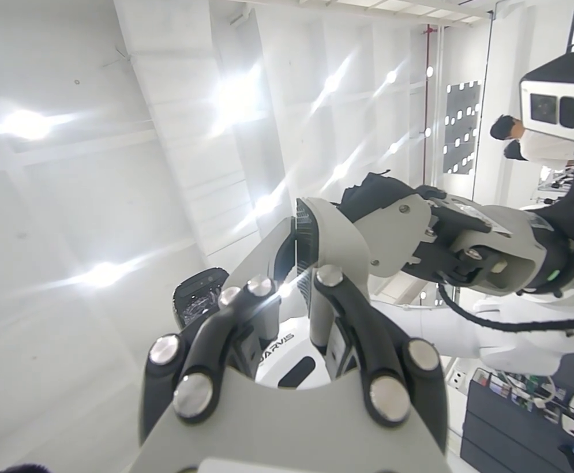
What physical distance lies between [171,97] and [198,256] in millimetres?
1720

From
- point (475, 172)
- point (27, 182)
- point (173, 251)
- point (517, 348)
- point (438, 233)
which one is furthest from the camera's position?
point (475, 172)

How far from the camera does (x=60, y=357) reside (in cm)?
251.4

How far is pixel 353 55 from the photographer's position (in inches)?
152.02

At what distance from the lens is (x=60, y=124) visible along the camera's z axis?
1984 mm

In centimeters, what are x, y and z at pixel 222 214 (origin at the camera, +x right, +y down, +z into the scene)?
(-72.8, -27.0, 296.1)

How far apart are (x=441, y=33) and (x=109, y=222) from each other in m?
6.64

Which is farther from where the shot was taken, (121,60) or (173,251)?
(173,251)

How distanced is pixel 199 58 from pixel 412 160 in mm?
5053

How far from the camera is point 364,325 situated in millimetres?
81

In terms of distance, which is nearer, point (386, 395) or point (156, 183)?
point (386, 395)

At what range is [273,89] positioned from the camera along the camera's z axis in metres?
2.95

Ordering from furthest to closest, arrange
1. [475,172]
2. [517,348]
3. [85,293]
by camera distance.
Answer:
[475,172] > [85,293] > [517,348]

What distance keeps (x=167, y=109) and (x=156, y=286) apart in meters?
1.83

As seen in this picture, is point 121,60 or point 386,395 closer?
point 386,395

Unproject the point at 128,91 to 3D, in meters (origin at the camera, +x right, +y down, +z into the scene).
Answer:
(-1.412, -1.306, 2.225)

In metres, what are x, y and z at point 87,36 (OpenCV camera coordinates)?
(-1.614, -1.629, 1.987)

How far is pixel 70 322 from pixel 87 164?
4.684ft

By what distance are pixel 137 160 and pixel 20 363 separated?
194.3 cm

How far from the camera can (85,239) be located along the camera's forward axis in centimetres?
229.2

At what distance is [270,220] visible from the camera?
3536 millimetres

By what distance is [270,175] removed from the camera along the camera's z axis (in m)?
3.44

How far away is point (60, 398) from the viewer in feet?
8.54
